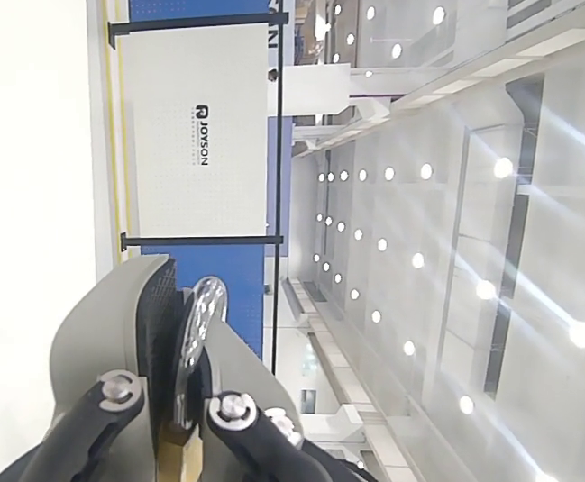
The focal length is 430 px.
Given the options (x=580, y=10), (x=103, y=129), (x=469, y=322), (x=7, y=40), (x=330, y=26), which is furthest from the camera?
(x=330, y=26)

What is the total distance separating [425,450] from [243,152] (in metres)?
4.32

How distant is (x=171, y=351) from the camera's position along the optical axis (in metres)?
0.11

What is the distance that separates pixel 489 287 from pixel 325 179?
10.455 feet

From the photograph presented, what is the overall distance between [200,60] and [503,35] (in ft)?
9.97

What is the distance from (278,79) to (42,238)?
2.75 metres

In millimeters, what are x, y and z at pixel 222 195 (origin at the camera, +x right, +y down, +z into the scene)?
(-475, -311, 2994)

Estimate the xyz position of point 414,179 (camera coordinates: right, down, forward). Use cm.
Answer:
(146.1, -73.3, 593.7)

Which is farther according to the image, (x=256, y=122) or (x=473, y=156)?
(x=473, y=156)

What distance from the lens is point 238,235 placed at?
3051mm

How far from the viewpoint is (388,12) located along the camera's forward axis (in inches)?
241.03

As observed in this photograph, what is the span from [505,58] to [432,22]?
4.351 ft

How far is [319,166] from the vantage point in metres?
7.20

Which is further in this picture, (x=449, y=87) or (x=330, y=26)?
(x=330, y=26)

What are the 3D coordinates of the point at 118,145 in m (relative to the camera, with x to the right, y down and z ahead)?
(-1.165, -0.666, 2.856)

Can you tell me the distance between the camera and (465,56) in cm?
497.1

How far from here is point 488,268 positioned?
190.07 inches

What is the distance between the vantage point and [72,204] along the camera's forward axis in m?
0.51

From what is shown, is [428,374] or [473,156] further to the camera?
[428,374]

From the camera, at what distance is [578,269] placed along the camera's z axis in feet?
12.98

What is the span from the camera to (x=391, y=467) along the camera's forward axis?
5593 millimetres

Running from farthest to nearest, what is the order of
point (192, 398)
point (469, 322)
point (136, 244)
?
point (469, 322)
point (136, 244)
point (192, 398)

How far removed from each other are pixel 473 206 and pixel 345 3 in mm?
3774
